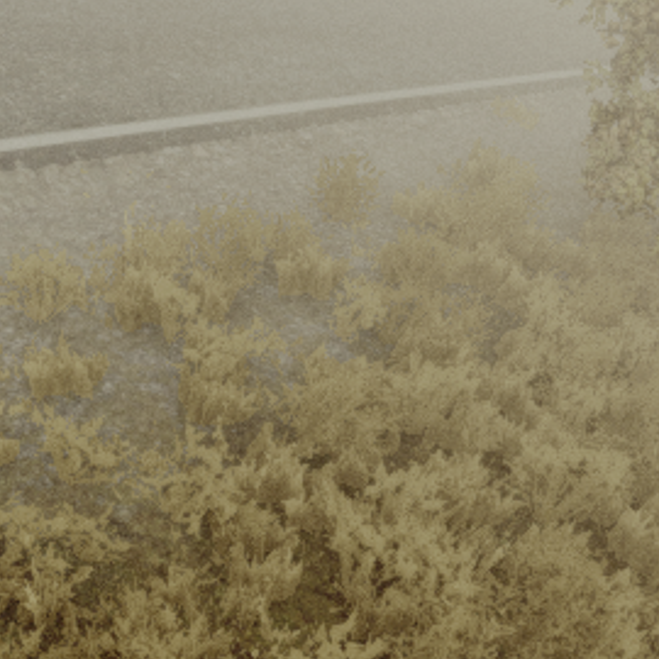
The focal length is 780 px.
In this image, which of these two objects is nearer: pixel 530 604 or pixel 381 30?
pixel 530 604

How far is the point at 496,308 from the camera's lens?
718 cm

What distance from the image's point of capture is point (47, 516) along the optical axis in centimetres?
406

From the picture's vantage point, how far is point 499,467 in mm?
5531

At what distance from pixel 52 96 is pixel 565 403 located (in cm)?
564

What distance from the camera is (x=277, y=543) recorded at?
434 centimetres

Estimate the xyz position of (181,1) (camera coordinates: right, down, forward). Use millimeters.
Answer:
(-2001, -4177, 11329)

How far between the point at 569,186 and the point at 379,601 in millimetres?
7041

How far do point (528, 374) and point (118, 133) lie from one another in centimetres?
449

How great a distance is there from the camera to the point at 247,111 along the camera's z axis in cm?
900

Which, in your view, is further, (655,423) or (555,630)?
(655,423)

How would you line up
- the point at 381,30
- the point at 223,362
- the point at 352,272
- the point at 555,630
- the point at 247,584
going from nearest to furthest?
the point at 555,630 → the point at 247,584 → the point at 223,362 → the point at 352,272 → the point at 381,30

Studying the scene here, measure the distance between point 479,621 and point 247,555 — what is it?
1265mm

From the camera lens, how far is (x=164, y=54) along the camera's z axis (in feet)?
31.5

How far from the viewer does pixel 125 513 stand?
14.0 feet

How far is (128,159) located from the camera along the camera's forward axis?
7630 millimetres

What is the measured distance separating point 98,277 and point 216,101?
3733 millimetres

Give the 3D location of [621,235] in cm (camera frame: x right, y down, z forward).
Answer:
(306, -89, 888)

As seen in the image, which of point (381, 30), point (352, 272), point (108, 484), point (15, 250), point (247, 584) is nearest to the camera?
point (247, 584)

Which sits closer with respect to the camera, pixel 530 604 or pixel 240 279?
pixel 530 604

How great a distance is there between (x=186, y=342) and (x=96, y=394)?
74 cm

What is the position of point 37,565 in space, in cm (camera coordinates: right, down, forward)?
(-139, 111, 348)

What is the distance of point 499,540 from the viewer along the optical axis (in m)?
4.91
